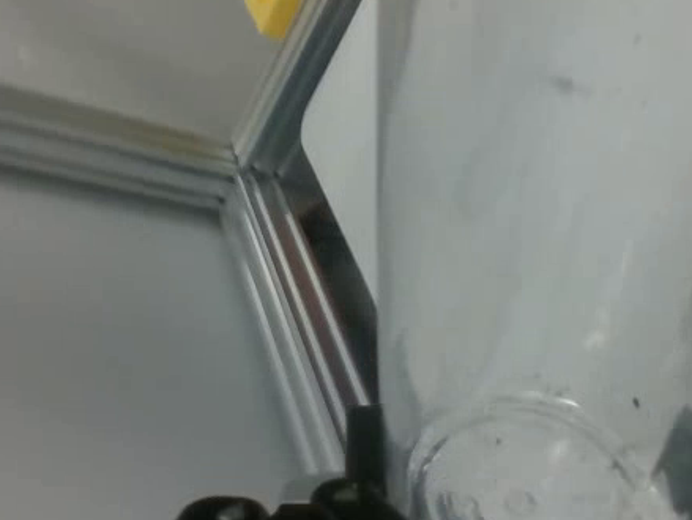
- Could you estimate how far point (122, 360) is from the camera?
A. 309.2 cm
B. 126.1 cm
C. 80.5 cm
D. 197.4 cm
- C. 80.5 cm
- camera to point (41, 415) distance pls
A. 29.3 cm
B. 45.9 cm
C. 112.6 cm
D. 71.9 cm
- D. 71.9 cm
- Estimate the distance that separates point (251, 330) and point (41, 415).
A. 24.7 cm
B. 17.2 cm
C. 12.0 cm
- A. 24.7 cm
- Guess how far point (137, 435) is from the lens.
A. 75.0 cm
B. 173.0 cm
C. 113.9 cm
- A. 75.0 cm
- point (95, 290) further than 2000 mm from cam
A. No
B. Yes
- A. No
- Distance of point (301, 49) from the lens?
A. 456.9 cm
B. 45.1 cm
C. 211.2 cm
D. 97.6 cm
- D. 97.6 cm
